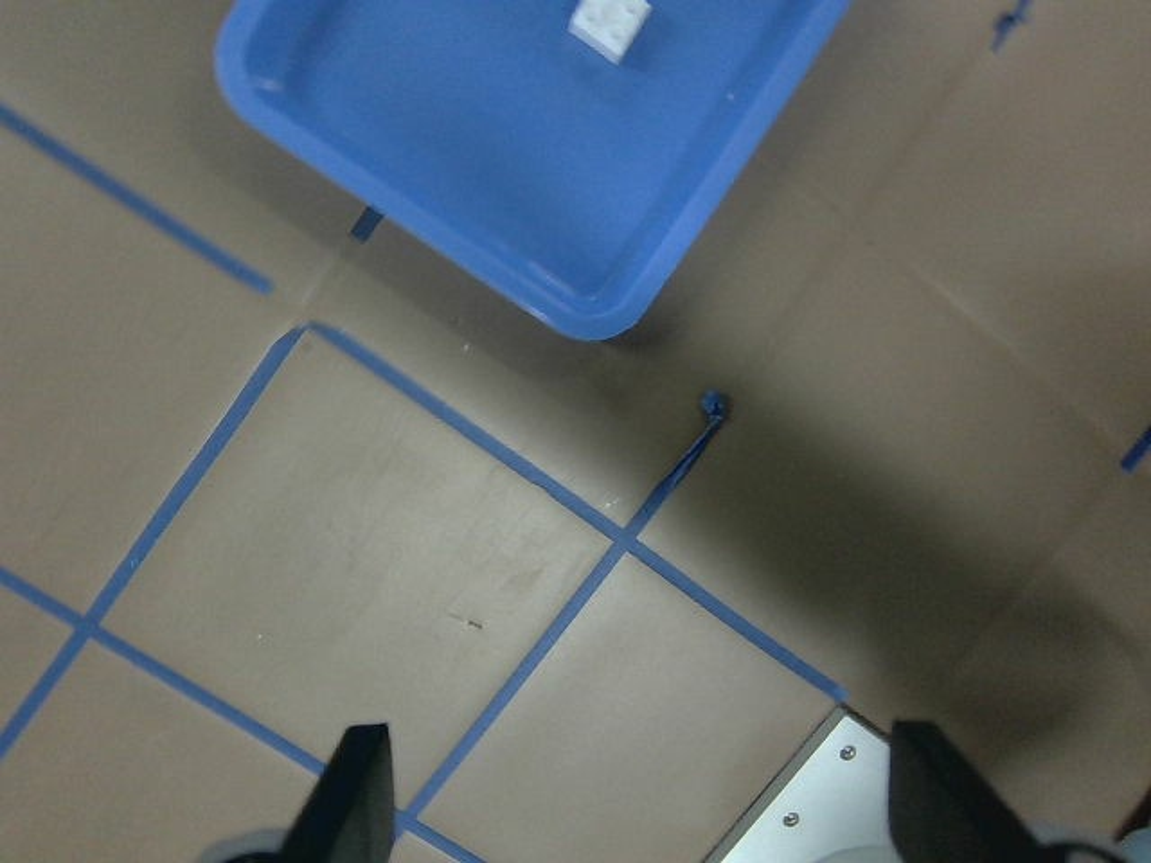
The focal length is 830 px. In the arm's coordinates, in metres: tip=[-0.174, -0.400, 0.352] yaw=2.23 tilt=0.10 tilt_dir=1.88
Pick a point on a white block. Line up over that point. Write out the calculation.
White block: pixel (614, 36)
Where the gripper would land: (547, 441)
Offset right in the picture: about 0.042 m
Offset up in the picture: about 0.231 m
Picture right, in the arm's axes = (cos(yaw), sin(yaw)) = (cos(2.23), sin(2.23)) = (-0.612, 0.790)
Picture up, in the arm's axes = (-sin(yaw), cos(yaw)) = (-0.790, -0.612)
Move = offset right * picture right + offset up * picture up = 0.042 * (-0.612, 0.790) + 0.231 * (-0.790, -0.612) = (-0.208, -0.108) m
Target = tip + move = (-0.174, -0.400) + (-0.208, -0.108) = (-0.382, -0.508) m
Length of the move = sqrt((-0.208)^2 + (-0.108)^2) = 0.234 m
Lined up to begin with (within 0.02 m)? 0.234 >= 0.02, so no
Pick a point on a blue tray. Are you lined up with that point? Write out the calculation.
Blue tray: pixel (565, 171)
Where the gripper would land: (547, 441)
Offset right in the picture: about 0.015 m
Offset up in the picture: about 0.163 m
Picture right, in the arm's axes = (cos(yaw), sin(yaw)) = (cos(2.23), sin(2.23)) = (-0.612, 0.790)
Picture up, in the arm's axes = (-sin(yaw), cos(yaw)) = (-0.790, -0.612)
Move = offset right * picture right + offset up * picture up = 0.015 * (-0.612, 0.790) + 0.163 * (-0.790, -0.612) = (-0.138, -0.088) m
Target = tip + move = (-0.174, -0.400) + (-0.138, -0.088) = (-0.312, -0.488) m
Length of the move = sqrt((-0.138)^2 + (-0.088)^2) = 0.164 m
Lined up (within 0.02 m)? 0.164 >= 0.02, so no
